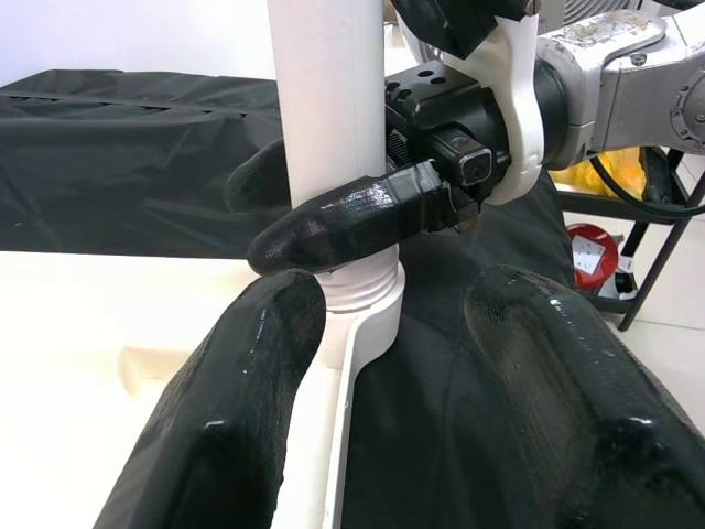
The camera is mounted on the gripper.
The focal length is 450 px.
Taking depth into account, the spot at pixel (534, 96) and the spot at pixel (409, 115) are 4.7 cm apart.
Looking through the camera, the spot at pixel (478, 430) is about 18.3 cm away.
Between the spot at pixel (409, 115) and the spot at pixel (559, 244), the one more in the foreground is the spot at pixel (409, 115).
